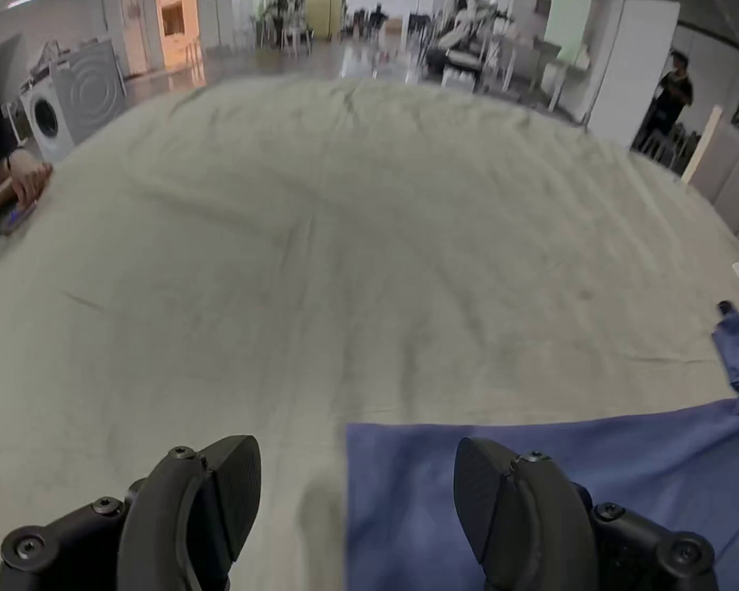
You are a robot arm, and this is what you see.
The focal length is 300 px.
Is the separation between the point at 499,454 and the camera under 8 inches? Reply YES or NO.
YES
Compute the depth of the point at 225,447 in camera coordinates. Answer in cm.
8.8 centimeters
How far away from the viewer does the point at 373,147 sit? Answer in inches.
14.0 inches
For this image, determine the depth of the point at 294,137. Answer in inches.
14.4 inches
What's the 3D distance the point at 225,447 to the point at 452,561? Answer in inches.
4.7 inches
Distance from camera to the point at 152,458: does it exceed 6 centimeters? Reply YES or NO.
YES
